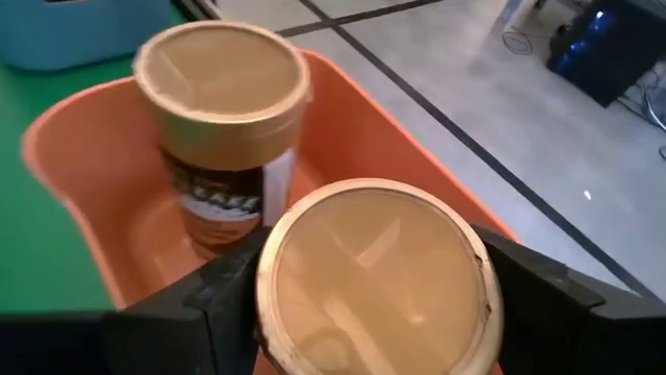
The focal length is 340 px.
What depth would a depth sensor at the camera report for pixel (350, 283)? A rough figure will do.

3 inches

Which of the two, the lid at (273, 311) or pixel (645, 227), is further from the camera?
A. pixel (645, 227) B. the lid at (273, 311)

A

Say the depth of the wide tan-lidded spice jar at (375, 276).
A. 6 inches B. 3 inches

B

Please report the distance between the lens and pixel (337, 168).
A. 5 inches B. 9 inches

B

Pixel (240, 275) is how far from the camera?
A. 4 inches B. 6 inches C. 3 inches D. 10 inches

C

